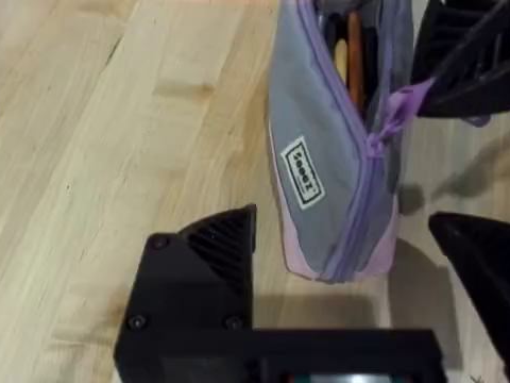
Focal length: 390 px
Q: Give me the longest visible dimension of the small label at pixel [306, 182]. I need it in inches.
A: ~1.5 inches.
